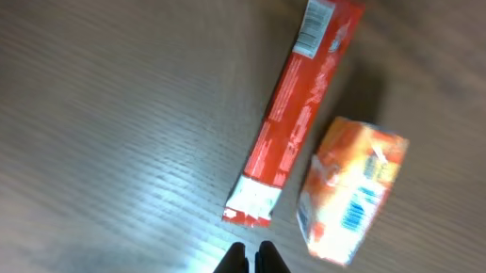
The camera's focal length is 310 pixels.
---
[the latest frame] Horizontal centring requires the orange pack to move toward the left.
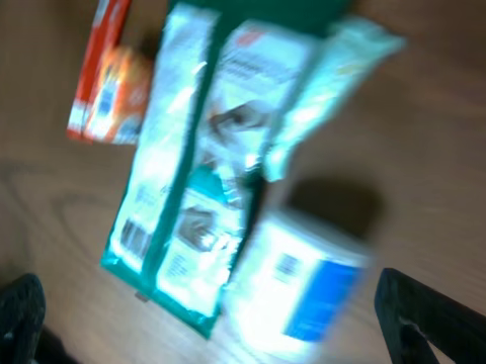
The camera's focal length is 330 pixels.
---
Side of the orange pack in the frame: left.
